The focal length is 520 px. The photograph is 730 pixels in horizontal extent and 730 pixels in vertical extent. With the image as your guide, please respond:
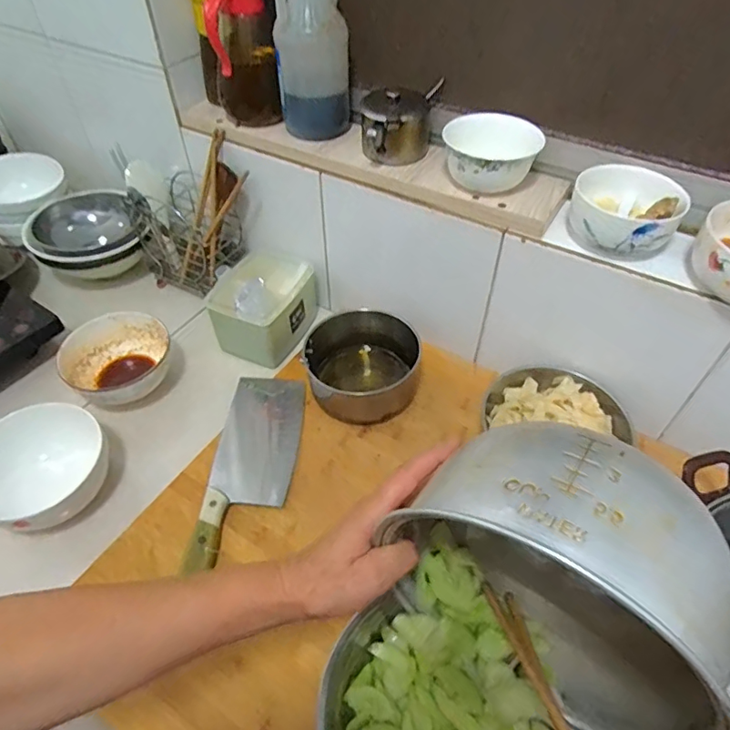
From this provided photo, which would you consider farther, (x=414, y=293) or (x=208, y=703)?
(x=414, y=293)

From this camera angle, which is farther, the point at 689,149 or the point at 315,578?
the point at 689,149

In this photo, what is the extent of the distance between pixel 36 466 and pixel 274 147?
50.2 centimetres

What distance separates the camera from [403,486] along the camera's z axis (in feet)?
1.16

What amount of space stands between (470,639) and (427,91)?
1.972ft

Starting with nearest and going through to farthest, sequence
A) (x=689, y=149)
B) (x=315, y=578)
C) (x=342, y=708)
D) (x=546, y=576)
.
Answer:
(x=315, y=578) < (x=546, y=576) < (x=342, y=708) < (x=689, y=149)

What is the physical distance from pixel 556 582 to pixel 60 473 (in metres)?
0.58

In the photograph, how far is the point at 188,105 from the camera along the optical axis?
2.580 feet

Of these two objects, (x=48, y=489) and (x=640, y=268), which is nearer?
(x=640, y=268)

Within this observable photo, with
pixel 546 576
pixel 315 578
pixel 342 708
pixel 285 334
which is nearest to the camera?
pixel 315 578

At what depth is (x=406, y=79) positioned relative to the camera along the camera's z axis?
0.65m

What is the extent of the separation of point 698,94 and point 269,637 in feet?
2.21

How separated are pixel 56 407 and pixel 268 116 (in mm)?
471

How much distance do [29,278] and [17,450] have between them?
0.36 m

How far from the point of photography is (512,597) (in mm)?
409

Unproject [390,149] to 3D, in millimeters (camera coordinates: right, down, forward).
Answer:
(30, -260, 630)

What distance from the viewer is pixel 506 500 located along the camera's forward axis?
0.894 ft

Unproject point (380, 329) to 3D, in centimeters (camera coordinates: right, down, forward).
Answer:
(2.0, -4.7, 70.4)

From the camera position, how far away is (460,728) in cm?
41.0

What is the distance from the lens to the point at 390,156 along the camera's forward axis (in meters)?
0.64

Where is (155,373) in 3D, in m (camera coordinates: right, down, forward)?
(-0.273, 0.011, 0.680)

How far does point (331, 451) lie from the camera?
2.093ft

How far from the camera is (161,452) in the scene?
0.69 metres
